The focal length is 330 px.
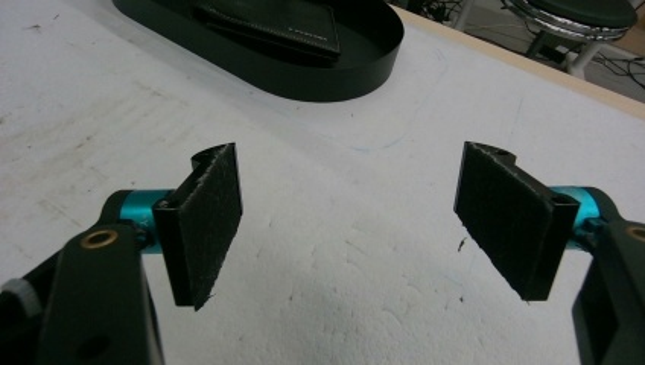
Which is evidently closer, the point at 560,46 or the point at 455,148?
the point at 455,148

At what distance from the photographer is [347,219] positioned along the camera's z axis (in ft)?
0.618

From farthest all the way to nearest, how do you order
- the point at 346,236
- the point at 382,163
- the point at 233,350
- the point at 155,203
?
the point at 382,163 → the point at 346,236 → the point at 233,350 → the point at 155,203

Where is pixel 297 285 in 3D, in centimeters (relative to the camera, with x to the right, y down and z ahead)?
(-1.2, 5.0, 16.1)

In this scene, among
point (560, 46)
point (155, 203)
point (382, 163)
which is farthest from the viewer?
point (560, 46)

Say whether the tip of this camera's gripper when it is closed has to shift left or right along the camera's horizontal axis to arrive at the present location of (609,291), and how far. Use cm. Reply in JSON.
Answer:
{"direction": "right", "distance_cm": 4.6}

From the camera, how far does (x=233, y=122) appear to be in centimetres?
22.6

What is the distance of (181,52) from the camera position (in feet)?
0.879

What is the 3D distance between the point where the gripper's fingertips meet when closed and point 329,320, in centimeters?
7.1

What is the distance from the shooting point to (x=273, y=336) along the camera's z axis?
146mm

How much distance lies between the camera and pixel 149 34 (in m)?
0.279

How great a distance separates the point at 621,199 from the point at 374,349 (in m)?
0.208

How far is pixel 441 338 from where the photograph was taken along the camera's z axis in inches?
6.07

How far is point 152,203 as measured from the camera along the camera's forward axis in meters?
0.080

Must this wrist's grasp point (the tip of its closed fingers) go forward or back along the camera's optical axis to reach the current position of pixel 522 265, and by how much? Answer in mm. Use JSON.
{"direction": "back", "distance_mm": 28}

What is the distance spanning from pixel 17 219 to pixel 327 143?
0.569 ft

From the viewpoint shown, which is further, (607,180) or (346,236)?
(607,180)

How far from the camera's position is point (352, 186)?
8.03 inches

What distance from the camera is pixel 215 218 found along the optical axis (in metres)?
0.091

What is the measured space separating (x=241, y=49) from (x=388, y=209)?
15.1 cm

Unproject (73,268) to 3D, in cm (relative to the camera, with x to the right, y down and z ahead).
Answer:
(-4.5, 1.6, 5.9)

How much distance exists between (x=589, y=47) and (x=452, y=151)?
68.25 inches

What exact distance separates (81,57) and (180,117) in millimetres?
106

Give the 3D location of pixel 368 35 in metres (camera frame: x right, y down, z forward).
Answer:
(0.045, -0.140, 0.316)

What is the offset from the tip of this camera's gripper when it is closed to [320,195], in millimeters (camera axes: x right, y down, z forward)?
(-10, 1, 84)

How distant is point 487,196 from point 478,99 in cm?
21.1

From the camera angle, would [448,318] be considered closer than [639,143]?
Yes
